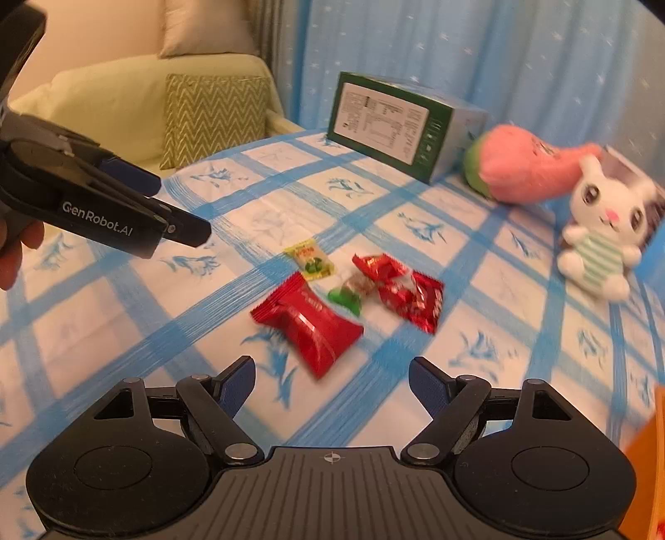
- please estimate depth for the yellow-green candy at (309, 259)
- 27.0 centimetres
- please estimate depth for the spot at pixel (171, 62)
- 82.8 centimetres
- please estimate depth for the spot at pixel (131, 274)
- 23.6 centimetres
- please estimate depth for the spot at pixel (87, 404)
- 15.1 centimetres
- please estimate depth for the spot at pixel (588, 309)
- 30.3 centimetres
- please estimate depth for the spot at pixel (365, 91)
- 42.5 centimetres
